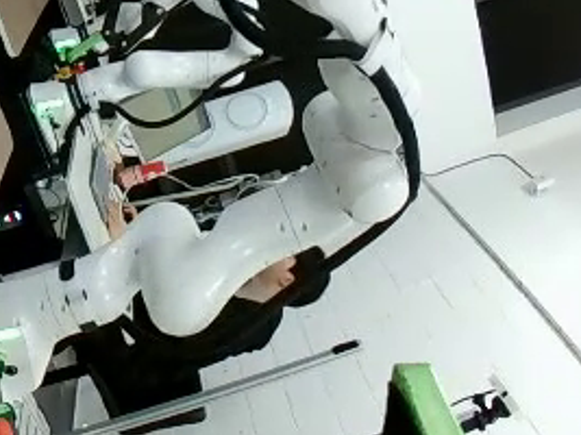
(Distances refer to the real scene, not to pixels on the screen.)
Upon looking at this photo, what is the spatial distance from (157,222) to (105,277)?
0.11 m

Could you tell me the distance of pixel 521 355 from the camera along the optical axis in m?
3.54

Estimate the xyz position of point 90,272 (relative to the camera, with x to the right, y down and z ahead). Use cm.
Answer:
(-29.6, 8.5, 115.1)

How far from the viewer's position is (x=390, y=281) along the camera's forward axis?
433.1cm

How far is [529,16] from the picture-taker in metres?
5.14

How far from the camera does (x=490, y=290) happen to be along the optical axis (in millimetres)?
4019

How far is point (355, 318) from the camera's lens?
414.0 centimetres

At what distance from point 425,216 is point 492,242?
0.55 meters

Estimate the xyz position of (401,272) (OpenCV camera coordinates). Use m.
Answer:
(0.622, 0.310, 4.388)

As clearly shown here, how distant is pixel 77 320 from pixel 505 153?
4.41 m

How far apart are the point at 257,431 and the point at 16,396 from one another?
2544 millimetres

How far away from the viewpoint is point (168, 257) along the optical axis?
3.728 ft

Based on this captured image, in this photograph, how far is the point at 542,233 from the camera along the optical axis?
4288 mm

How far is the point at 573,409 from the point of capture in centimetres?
316.7

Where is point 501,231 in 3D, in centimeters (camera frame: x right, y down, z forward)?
(121.2, 9.0, 443.8)

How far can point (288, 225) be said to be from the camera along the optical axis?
1115 mm
